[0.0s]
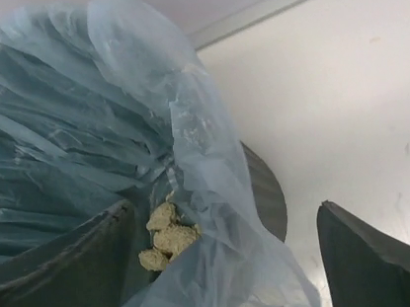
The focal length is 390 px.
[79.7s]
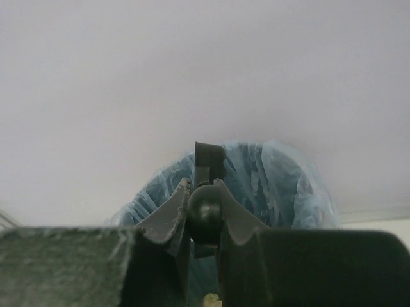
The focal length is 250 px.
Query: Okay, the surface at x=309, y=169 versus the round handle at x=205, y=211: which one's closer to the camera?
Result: the round handle at x=205, y=211
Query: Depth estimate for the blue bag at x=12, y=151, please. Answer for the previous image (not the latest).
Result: about 29.9 cm
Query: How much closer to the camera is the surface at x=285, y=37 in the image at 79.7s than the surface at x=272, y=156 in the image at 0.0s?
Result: 11.3 cm
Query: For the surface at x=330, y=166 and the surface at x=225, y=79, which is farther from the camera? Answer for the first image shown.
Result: the surface at x=225, y=79
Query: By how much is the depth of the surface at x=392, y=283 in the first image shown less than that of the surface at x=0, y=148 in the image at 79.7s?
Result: 50.0 cm
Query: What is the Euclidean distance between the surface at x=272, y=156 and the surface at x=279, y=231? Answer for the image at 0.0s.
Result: about 8.5 cm
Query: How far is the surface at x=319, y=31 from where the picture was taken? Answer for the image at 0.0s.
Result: about 43.1 cm
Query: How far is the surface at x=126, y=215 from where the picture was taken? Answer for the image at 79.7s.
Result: about 32.4 cm
